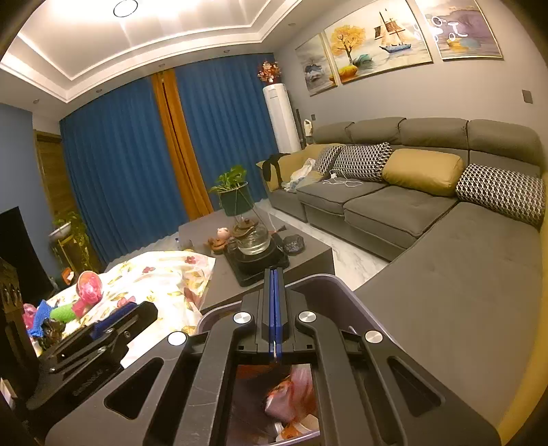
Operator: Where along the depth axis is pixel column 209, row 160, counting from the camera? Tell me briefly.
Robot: About 2.90 m.
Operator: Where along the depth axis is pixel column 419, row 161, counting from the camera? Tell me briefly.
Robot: About 1.20 m.
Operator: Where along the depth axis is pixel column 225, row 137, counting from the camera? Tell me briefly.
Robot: About 2.90 m.
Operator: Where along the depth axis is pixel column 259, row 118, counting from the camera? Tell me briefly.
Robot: About 3.02 m.
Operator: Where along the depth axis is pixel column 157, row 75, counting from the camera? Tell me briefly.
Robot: About 2.23 m.
